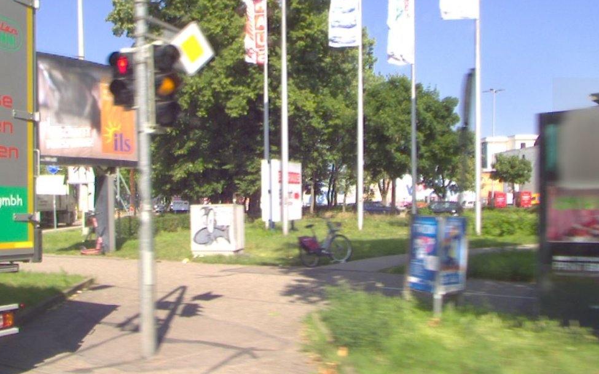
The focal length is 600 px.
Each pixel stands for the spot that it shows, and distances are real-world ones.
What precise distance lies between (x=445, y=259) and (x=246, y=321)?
8.50 ft

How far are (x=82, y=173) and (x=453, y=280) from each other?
70.6 ft

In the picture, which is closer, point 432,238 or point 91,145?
point 432,238

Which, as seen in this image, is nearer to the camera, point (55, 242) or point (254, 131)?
point (55, 242)

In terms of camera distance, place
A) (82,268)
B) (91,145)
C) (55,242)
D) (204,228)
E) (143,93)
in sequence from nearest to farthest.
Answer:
(55,242), (143,93), (82,268), (204,228), (91,145)

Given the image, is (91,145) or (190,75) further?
(91,145)

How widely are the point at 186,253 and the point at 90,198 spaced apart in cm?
1710

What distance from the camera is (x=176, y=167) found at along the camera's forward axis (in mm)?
45231

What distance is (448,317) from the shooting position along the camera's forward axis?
22.6ft

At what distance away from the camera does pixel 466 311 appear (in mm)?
7300

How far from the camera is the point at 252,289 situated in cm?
1020

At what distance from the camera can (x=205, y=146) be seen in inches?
1866

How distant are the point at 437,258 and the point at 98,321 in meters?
4.32

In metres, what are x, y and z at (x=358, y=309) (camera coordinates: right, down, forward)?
(0.57, 1.17, 6.01)

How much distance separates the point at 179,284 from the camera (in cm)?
1059

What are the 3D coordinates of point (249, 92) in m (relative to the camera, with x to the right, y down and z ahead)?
(-3.38, -6.03, 40.31)

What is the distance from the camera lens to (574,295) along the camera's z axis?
6.91m

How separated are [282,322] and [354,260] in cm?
696

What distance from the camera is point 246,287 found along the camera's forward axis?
1025cm

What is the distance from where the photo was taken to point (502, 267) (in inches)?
452

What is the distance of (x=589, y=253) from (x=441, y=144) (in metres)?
28.7

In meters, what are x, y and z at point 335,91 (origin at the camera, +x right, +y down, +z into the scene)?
(2.41, -6.34, 42.50)

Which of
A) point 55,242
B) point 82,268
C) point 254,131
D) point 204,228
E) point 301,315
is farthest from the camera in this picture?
point 254,131
